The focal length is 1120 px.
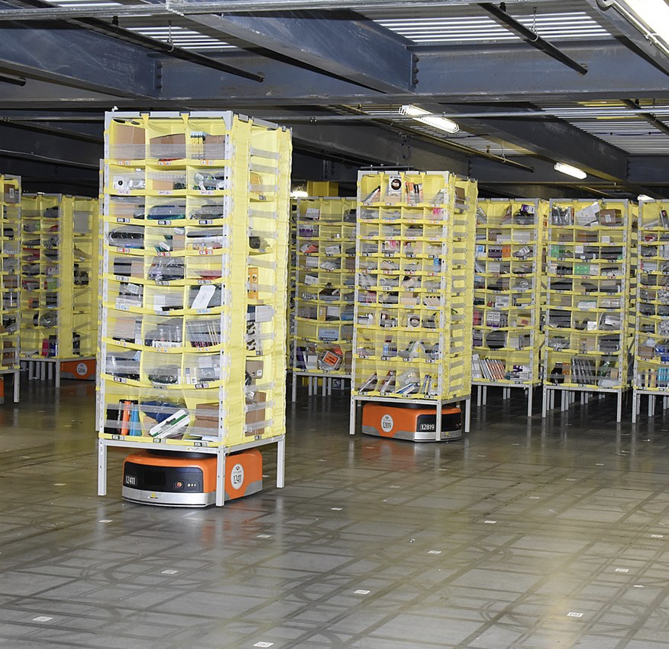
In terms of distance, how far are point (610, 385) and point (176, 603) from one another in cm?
1095

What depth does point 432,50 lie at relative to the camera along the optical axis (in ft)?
34.8

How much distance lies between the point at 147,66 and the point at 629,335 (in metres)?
9.64

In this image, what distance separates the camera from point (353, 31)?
30.9 ft

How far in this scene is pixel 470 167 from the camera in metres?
20.8

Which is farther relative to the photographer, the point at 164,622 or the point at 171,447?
the point at 171,447

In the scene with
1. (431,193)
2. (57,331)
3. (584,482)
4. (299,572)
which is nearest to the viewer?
(299,572)

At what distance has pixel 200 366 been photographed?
9320mm

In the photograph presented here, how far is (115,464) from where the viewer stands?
37.4 ft

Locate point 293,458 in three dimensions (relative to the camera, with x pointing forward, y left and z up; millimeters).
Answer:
(12188, 448, -1454)

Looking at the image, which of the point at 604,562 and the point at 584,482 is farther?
the point at 584,482

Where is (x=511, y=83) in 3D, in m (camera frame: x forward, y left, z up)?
(10.30, -1.63, 2.21)

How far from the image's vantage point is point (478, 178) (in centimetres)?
2075

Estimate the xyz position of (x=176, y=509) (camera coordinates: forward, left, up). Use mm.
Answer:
(9336, 1321, -1544)

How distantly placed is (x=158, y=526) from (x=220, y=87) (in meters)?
4.73

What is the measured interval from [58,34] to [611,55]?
16.2 ft

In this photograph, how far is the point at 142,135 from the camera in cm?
945

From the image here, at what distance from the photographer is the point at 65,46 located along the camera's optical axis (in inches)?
394

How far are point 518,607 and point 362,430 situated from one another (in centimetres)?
760

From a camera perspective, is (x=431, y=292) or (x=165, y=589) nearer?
(x=165, y=589)

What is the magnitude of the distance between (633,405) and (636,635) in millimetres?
10594

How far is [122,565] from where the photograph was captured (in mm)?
7508

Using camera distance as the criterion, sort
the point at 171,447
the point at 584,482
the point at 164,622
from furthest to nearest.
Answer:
the point at 584,482, the point at 171,447, the point at 164,622
